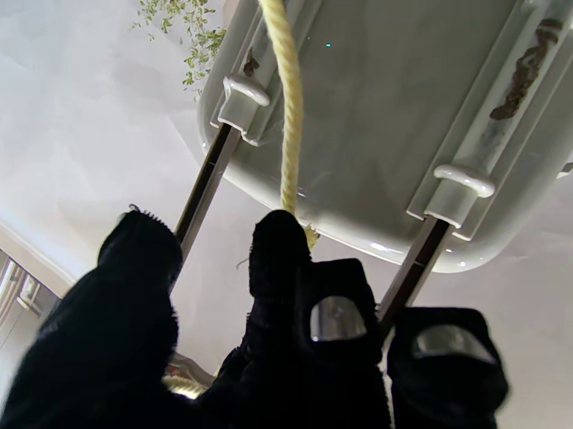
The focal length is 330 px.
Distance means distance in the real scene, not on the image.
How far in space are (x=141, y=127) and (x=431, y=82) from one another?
17.11 inches

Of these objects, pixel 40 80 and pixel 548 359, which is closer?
pixel 548 359

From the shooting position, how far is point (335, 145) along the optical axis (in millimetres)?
155

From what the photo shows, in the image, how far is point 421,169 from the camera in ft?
0.49

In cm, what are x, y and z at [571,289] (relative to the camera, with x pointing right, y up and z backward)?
(29.9, -7.9, -33.5)

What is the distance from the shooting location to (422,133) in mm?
149

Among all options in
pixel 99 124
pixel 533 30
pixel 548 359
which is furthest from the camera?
pixel 99 124

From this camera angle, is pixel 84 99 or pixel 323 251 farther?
pixel 84 99

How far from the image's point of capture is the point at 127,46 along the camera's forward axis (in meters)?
0.49

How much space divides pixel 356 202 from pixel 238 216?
1.022 feet

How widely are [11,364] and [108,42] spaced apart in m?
0.52

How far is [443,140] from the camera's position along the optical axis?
0.483 ft

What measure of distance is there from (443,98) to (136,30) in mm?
500

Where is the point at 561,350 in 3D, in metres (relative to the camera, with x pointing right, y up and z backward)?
(0.291, -0.143, -0.334)

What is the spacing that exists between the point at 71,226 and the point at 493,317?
22.61 inches

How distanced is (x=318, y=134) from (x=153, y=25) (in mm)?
454

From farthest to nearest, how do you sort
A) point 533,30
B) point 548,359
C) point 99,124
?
point 99,124
point 548,359
point 533,30

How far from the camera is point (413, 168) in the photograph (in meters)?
0.15

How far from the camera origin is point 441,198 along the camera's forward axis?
13.9cm

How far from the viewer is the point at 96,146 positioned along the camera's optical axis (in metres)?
0.49

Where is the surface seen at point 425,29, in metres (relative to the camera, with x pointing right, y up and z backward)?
(0.062, 0.082, -0.149)

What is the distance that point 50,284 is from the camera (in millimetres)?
492
